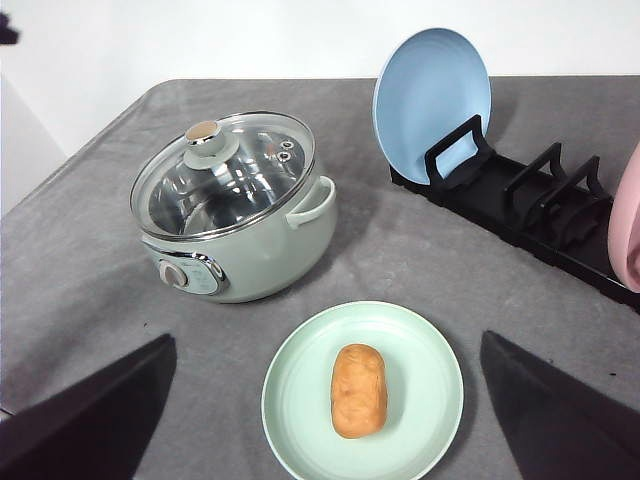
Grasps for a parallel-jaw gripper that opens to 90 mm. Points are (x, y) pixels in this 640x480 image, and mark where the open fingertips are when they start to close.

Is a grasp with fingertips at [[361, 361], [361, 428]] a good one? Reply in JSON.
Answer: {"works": false, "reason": "too_narrow"}

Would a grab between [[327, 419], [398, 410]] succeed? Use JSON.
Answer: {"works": true}

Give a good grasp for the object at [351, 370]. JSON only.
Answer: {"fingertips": [[325, 396], [398, 390]]}

